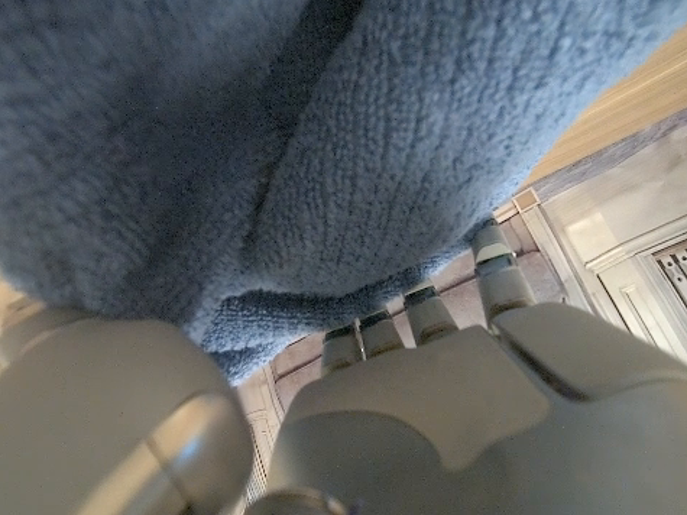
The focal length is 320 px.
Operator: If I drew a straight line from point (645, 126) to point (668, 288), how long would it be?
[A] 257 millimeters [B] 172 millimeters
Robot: [B]
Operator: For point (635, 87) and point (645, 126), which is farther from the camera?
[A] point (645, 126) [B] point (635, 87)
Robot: [A]
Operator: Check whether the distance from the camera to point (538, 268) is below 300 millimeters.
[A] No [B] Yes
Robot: [A]
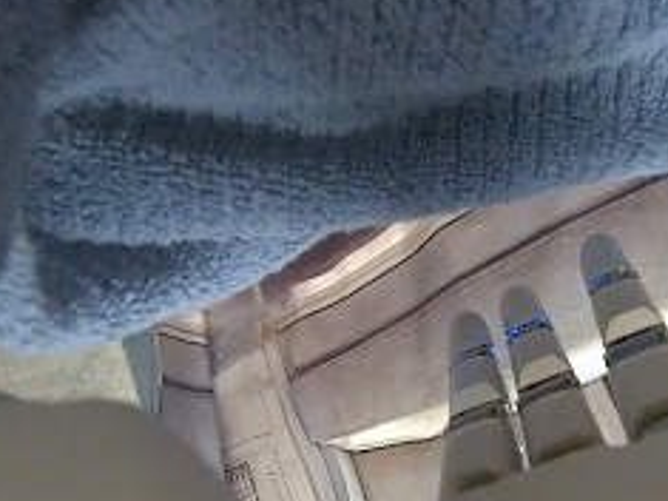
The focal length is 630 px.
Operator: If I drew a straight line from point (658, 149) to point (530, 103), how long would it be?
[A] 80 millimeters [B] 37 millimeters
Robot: [B]
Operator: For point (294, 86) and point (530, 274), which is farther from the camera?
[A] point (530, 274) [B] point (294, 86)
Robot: [A]
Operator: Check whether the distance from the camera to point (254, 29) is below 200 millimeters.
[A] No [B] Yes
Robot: [B]
